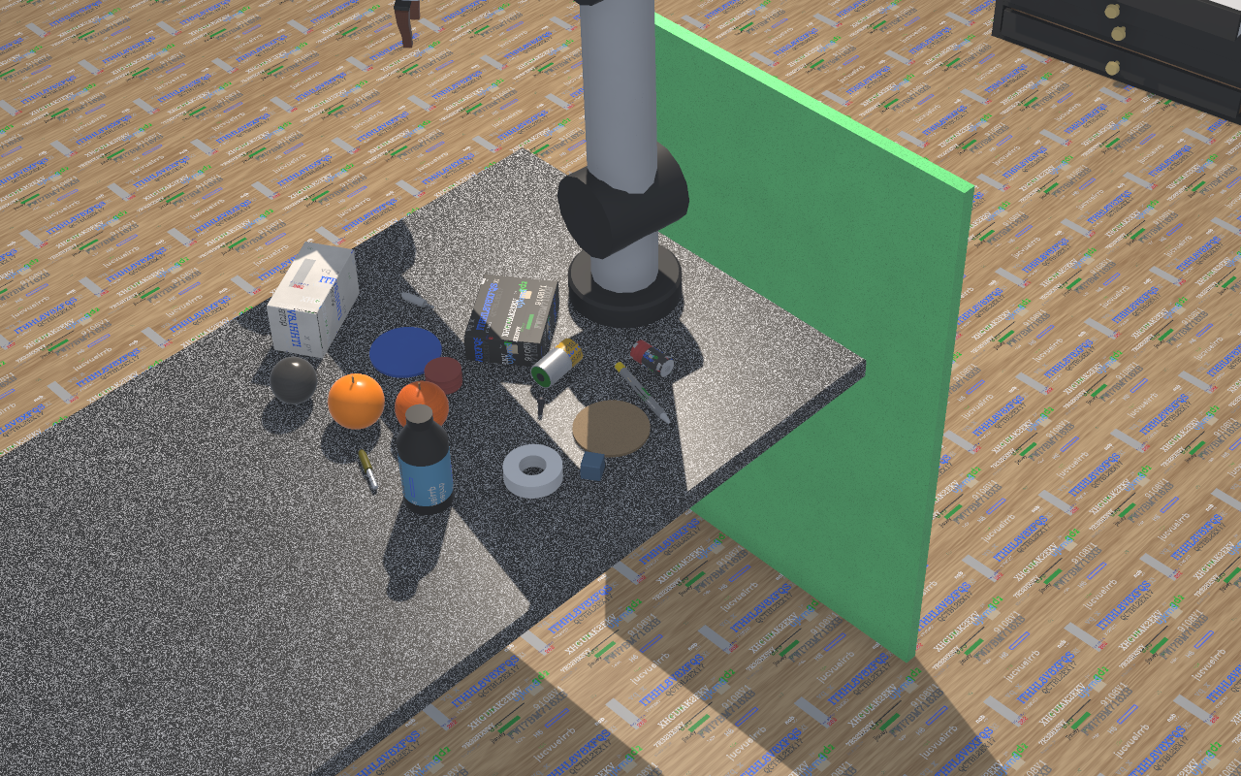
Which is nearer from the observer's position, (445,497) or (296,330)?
(445,497)

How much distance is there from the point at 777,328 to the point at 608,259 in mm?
227

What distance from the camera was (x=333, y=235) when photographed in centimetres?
382.0

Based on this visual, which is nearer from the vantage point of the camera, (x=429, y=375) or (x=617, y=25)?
(x=617, y=25)

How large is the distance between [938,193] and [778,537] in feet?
2.697

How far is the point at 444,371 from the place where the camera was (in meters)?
2.474

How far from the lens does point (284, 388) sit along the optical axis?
2431mm

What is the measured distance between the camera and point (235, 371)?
2.513 meters

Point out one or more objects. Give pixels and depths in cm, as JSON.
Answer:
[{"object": "coaster", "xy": [404, 351], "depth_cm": 252.7}, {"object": "ball", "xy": [293, 380], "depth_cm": 242.9}]

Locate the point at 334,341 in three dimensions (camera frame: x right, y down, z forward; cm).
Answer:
(-35.5, -5.7, 254.8)

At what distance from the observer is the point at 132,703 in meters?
2.147

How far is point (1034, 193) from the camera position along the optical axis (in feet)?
12.704

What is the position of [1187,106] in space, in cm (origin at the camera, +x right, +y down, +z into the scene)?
(111.8, -55.6, 406.3)

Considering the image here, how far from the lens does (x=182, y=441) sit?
2426mm

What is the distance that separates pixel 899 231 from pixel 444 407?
62.1 cm

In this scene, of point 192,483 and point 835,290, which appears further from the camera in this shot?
point 835,290

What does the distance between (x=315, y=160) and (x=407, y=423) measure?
5.989 ft

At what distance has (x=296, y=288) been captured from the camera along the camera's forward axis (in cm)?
251.0
